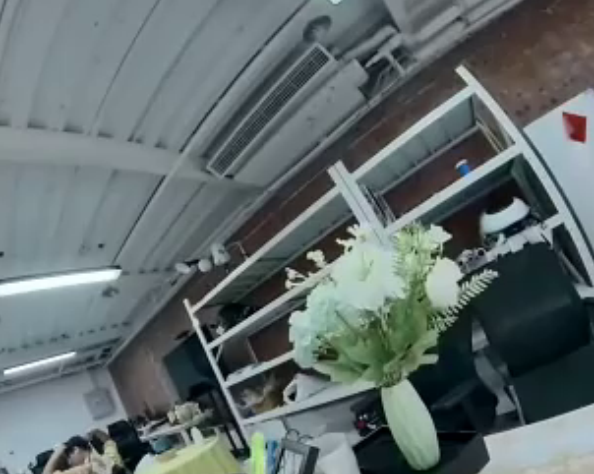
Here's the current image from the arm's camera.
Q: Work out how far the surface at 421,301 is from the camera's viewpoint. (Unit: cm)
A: Roughly 33.1 centimeters
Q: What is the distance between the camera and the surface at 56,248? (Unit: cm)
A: Roughly 239.3 centimeters
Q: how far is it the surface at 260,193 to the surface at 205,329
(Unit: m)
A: Roughly 1.515 meters
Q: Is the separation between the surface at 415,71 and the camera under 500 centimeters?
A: Yes
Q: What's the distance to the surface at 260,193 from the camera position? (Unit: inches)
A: Roughly 122.0 inches
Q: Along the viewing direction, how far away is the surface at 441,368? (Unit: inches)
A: Roughly 49.3 inches
